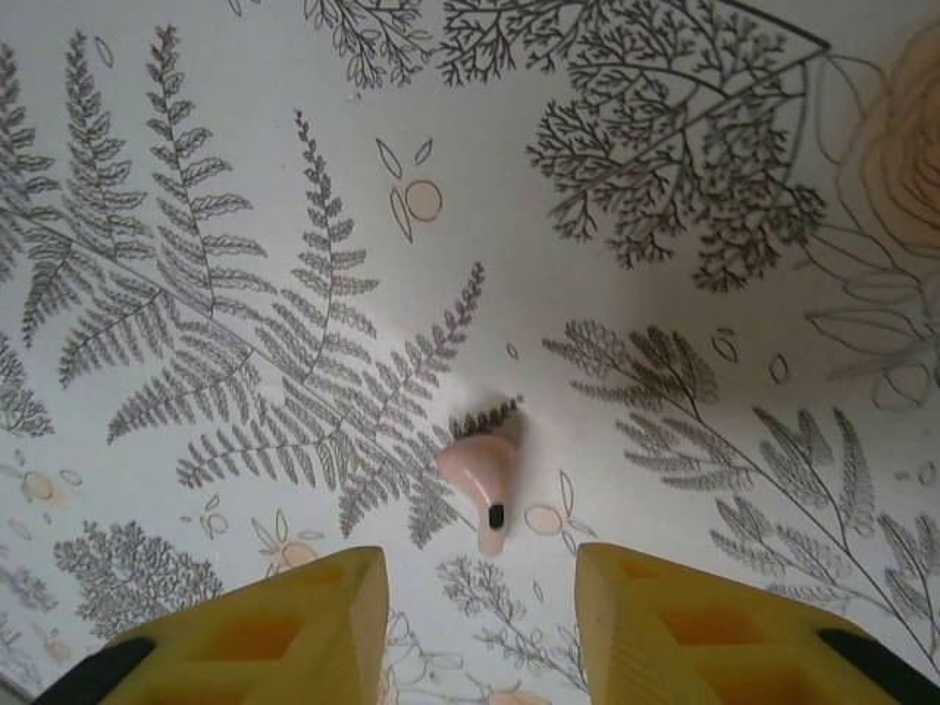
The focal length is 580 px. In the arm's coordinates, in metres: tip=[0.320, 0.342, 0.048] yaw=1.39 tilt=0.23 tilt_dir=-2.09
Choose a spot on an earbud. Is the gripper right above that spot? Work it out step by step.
Earbud: pixel (483, 478)
Where the gripper would land: (505, 486)
Error right in the picture ≈ -0.004 m
Error up in the picture ≈ 0.001 m
Picture right, in the arm's axes = (cos(yaw), sin(yaw)) = (cos(1.39), sin(1.39)) = (0.180, 0.984)
Picture up, in the arm's axes = (-sin(yaw), cos(yaw)) = (-0.984, 0.180)
Move = error right × picture right + error up × picture up = -0.004 × (0.180, 0.984) + 0.001 × (-0.984, 0.180) = (-0.002, -0.004) m
Goal = tip + move = (0.320, 0.342) + (-0.002, -0.004) = (0.318, 0.338) m
Length of the move = √((-0.002)² + (-0.004)²) = 0.004 m
Lined up (within 0.02 m)? 0.004 < 0.02, so yes
